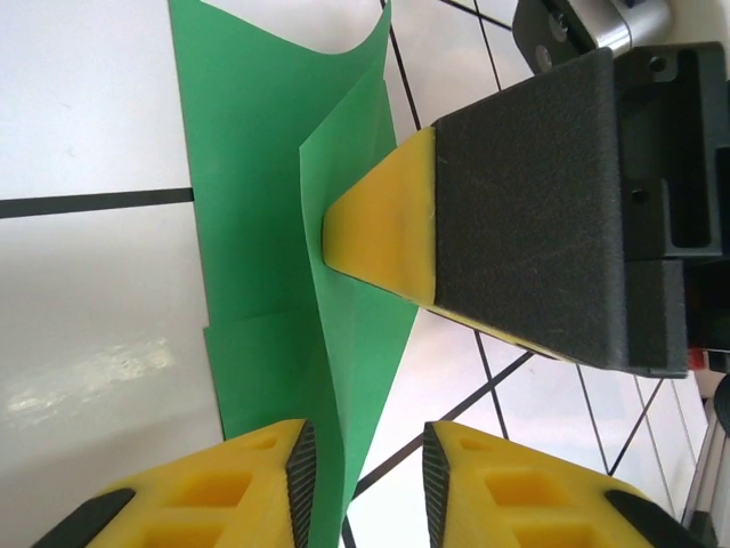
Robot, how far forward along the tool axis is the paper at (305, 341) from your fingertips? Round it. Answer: 2 in.
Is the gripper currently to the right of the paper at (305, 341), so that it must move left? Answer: Yes.
